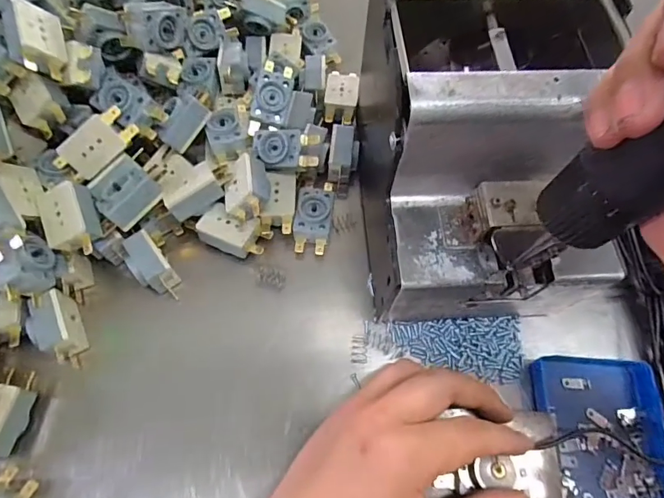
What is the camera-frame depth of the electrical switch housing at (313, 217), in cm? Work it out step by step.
Edges: (313, 186), (302, 253)
Real size across the line of sight ~ 5.0 cm
Apparent size = sqrt((313 - 302)**2 + (253 - 186)**2) = 68 px
Focal length ~ 420 px
Distance = focal length * real size / apparent size = 420 * 5.0 / 68 = 30.9 cm
